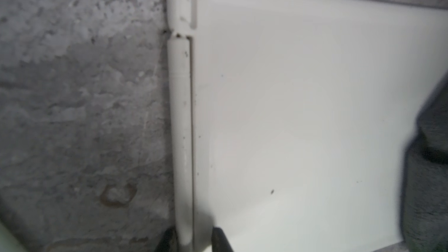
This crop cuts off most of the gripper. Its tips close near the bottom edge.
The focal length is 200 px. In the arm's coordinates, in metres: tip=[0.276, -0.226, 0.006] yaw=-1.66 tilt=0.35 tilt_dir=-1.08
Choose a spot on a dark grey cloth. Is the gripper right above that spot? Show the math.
Dark grey cloth: pixel (430, 241)
Spot straight below the gripper: (196, 242)
Gap right in the picture ~ 0.156 m
Gap up in the picture ~ -0.029 m
Picture right, in the arm's axes = (cos(yaw), sin(yaw)) = (cos(-1.66), sin(-1.66)) = (-0.089, -0.996)
Picture up, in the arm's axes = (-sin(yaw), cos(yaw)) = (0.996, -0.089)
Move = gap right * picture right + gap up * picture up = 0.156 * (-0.089, -0.996) + (-0.029) * (0.996, -0.089) = (-0.043, -0.153) m
Goal = tip + move = (0.276, -0.226) + (-0.043, -0.153) = (0.233, -0.379) m
Distance to move = sqrt((-0.043)**2 + (-0.153)**2) = 0.159 m
Lined up (within 0.02 m)? 0.159 >= 0.02, so no
